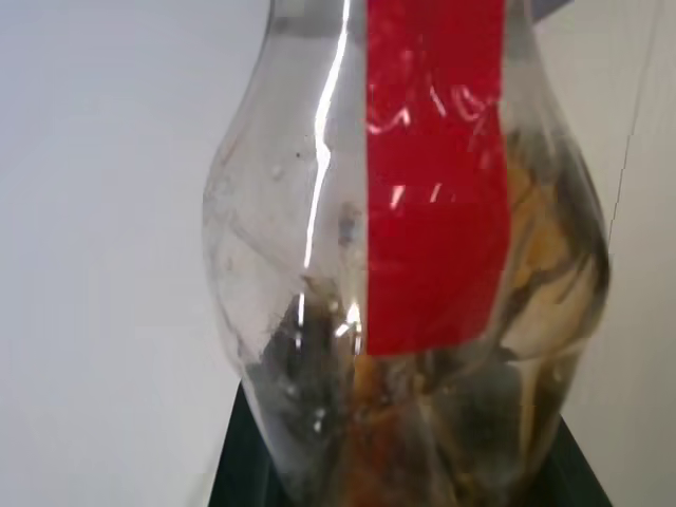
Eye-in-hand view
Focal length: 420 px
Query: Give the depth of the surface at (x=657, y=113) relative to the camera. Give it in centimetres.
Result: 37.8 cm
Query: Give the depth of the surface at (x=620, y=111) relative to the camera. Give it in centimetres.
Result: 40.5 cm
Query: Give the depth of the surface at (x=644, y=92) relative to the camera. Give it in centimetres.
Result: 39.4 cm
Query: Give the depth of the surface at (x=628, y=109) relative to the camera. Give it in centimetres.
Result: 40.0 cm
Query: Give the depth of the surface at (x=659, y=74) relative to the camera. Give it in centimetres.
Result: 38.8 cm
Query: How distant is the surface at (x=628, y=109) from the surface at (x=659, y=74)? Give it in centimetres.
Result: 3.8 cm
